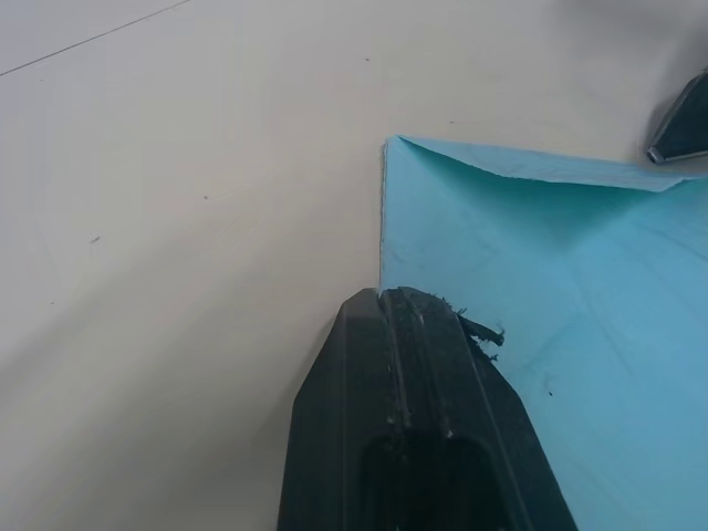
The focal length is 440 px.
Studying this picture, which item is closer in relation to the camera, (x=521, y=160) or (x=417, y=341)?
(x=417, y=341)

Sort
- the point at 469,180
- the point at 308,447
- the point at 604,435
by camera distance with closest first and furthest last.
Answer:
the point at 308,447 → the point at 604,435 → the point at 469,180

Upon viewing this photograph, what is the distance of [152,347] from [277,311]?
2.9 centimetres

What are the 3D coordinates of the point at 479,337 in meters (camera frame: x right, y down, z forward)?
(0.027, 0.016, 0.094)

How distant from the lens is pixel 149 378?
0.309 ft

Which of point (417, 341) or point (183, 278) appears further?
point (183, 278)

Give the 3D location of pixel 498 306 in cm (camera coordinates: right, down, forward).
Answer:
(3.3, 1.0, 9.9)

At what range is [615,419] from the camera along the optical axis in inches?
3.48

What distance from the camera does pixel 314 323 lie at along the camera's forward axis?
0.335ft

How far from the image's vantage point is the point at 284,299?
10.5 cm

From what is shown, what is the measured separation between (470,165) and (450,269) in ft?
0.110

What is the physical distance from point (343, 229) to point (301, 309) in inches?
1.01

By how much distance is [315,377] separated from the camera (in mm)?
68

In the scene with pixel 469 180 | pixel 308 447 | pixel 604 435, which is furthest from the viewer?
pixel 469 180

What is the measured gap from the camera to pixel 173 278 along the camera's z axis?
0.107 meters

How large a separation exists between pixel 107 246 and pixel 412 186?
8.0 centimetres

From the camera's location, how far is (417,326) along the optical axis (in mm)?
70

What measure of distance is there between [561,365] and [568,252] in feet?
0.102

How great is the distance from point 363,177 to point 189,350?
66 millimetres

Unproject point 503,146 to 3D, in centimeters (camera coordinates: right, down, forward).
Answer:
(4.8, -3.8, 13.8)

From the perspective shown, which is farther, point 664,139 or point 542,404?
point 664,139

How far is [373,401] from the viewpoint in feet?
0.191

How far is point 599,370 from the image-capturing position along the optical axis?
0.308ft
